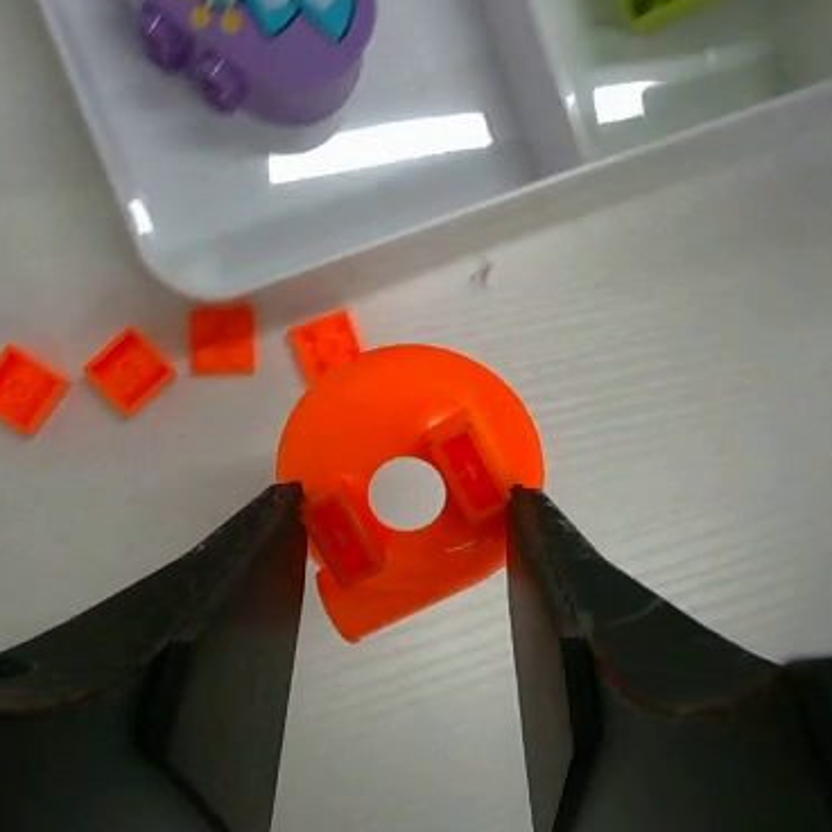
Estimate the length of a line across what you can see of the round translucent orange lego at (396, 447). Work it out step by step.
Physical size ≈ 4.5 cm
Edges: (355, 359), (464, 588)
Size in the image = √((464 - 355)² + (588 - 359)²) = 254 px
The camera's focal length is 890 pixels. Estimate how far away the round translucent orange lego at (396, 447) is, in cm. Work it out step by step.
Distance from the camera = focal length · physical size / size in the image = 890 · 4.5 / 254 = 15.8 cm
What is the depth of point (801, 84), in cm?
24.4
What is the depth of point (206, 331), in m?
0.22
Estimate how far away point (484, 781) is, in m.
0.24
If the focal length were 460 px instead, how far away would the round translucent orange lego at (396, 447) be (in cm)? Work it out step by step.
Distance from the camera = focal length · physical size / size in the image = 460 · 4.5 / 254 = 8.1 cm
